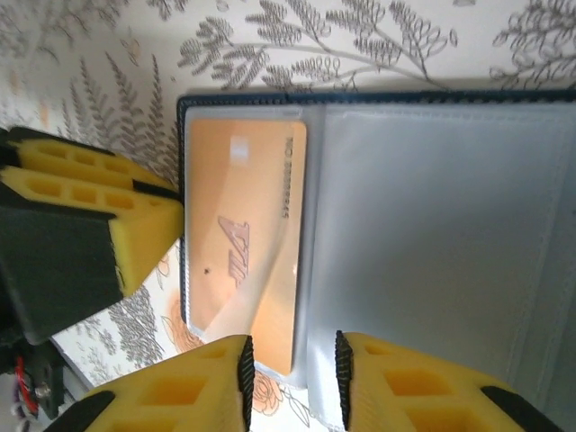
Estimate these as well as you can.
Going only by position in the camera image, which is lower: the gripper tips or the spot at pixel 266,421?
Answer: the spot at pixel 266,421
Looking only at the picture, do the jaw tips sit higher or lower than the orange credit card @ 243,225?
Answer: lower
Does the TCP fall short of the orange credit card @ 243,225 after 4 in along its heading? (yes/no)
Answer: no
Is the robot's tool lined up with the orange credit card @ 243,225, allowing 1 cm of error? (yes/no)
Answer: no
